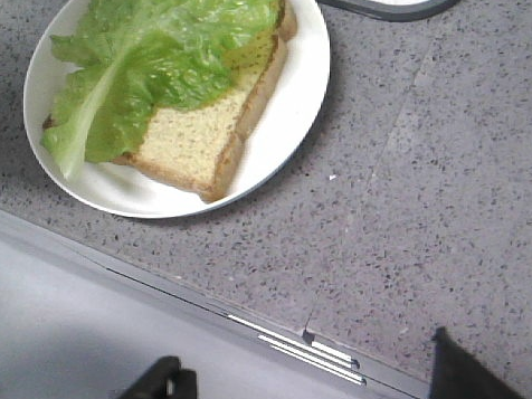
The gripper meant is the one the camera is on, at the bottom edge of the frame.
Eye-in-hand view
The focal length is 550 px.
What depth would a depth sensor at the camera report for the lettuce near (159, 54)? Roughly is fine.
I'd estimate 31 centimeters.

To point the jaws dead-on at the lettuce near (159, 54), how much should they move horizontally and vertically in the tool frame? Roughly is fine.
The move is 8 centimeters left and 6 centimeters up.

